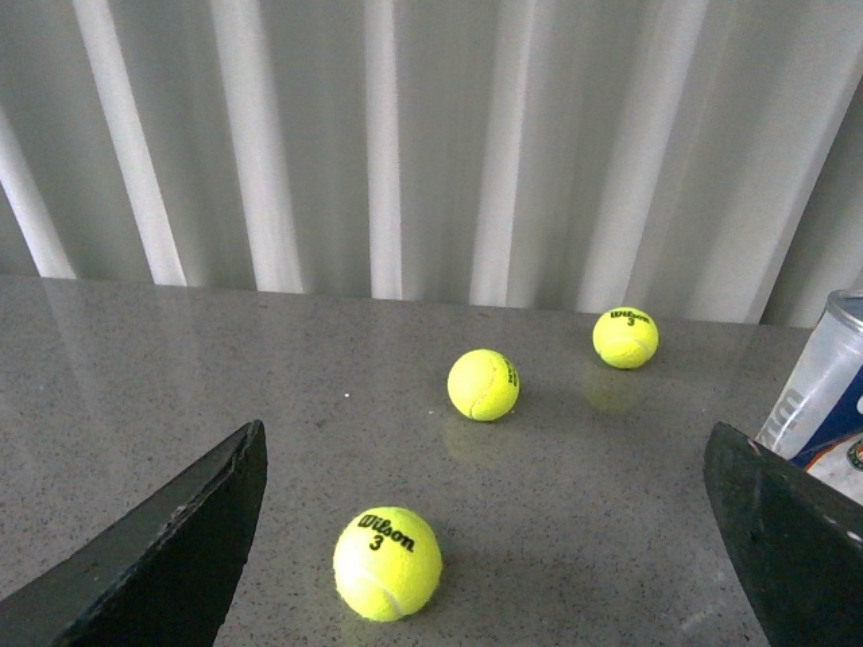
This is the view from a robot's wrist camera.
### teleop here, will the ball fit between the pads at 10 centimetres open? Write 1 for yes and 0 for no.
1

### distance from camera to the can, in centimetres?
32.0 centimetres

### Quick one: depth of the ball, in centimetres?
31.4 centimetres

